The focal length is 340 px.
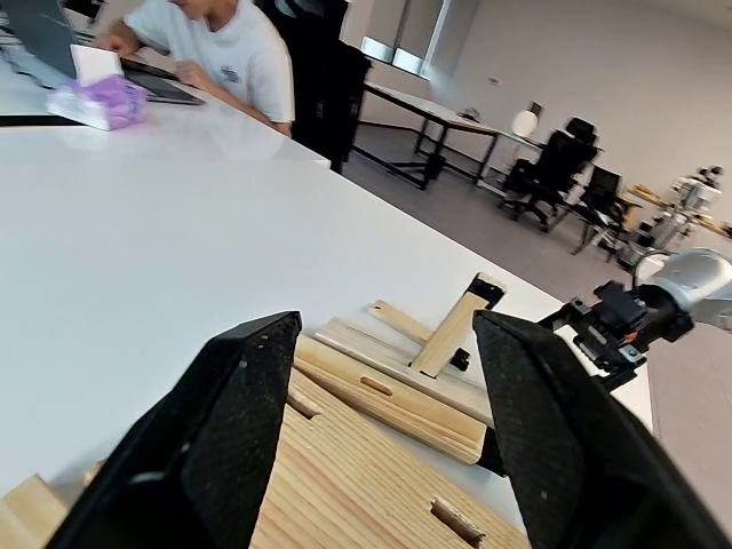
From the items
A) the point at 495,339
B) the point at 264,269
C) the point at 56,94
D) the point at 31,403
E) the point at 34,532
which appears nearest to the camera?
the point at 495,339

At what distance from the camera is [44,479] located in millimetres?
186

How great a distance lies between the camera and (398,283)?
0.486m

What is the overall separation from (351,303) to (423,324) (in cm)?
9.3

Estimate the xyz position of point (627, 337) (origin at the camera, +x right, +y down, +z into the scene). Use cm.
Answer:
(20.5, 3.4, 28.6)

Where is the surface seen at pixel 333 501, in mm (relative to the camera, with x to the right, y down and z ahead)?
(-26, 123, 208)

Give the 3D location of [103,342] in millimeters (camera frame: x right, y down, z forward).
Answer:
(-207, 34, 263)

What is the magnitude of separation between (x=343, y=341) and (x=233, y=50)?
3.576ft

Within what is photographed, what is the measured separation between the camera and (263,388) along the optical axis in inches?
3.05

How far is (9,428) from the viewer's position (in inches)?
7.78

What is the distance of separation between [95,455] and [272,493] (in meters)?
0.107

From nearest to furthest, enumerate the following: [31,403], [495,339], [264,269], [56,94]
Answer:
[495,339] → [31,403] → [264,269] → [56,94]

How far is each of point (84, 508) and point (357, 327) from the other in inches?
12.47

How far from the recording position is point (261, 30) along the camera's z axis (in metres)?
1.004

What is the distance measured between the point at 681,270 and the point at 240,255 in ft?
1.473

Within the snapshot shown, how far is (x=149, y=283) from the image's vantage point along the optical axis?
0.329 m

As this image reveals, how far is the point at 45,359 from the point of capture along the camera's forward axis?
0.237 meters

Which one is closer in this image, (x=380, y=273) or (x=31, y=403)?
(x=31, y=403)

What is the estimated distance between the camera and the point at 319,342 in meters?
0.312

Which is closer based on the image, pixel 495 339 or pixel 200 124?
pixel 495 339

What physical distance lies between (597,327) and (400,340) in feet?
0.608

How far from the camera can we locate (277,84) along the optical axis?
1055 mm

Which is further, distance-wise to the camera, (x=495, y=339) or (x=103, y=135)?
(x=103, y=135)
